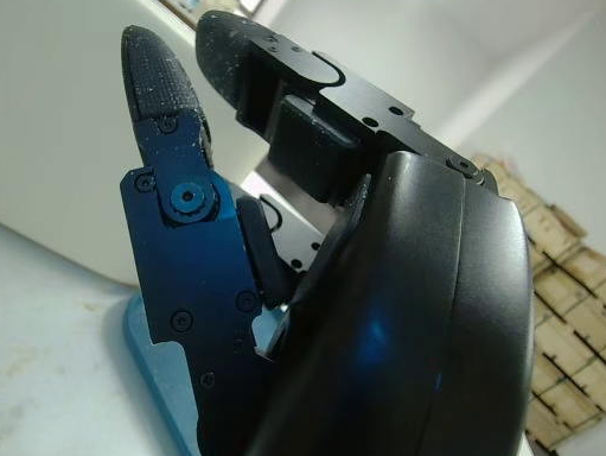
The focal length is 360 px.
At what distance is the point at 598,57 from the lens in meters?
2.133

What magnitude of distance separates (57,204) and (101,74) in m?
0.094

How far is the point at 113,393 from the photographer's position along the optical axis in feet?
0.630

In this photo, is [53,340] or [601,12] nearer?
[53,340]

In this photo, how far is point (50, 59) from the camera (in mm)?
182

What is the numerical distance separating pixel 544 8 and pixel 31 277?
111.83 inches

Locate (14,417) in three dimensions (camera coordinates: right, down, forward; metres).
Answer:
(-0.135, 0.089, 0.154)

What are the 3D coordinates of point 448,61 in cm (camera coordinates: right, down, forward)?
(89.8, -103.0, 228.6)

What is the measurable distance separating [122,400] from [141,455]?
3.1 cm

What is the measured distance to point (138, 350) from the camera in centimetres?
21.4

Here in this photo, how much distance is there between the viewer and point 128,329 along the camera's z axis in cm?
22.0

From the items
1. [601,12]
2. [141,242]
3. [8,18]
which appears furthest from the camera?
[601,12]

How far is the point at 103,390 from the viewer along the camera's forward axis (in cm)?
18.9

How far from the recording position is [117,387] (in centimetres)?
19.6

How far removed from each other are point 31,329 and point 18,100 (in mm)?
129

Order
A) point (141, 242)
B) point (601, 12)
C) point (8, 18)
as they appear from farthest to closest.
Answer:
point (601, 12), point (8, 18), point (141, 242)

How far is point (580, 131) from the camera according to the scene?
2.149 metres

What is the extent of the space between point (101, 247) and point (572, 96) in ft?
8.670

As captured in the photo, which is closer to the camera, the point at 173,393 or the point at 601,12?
the point at 173,393

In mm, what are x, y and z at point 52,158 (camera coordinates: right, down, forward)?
(-155, -43, 211)

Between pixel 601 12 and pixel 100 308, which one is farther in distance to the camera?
pixel 601 12

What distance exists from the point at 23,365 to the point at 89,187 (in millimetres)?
111

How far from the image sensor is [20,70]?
0.182 metres
